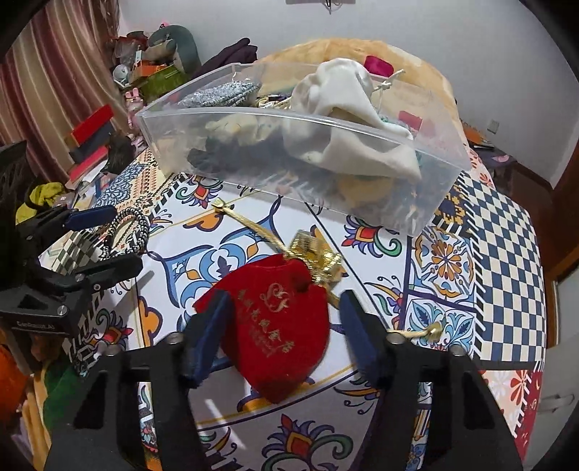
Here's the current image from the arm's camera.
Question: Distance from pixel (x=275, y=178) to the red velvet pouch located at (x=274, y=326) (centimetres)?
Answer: 10.3 cm

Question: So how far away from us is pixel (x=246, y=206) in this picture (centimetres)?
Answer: 17.3 cm

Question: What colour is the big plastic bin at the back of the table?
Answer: Clear, see-through

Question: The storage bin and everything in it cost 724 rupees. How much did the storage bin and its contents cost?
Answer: 724 rupees

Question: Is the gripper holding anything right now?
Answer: No, its black fingers are open and nothing is gripped between them.

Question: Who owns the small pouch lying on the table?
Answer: I can't tell from the photo who owns the pouch.

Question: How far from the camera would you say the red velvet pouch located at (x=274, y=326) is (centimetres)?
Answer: 10.3 cm

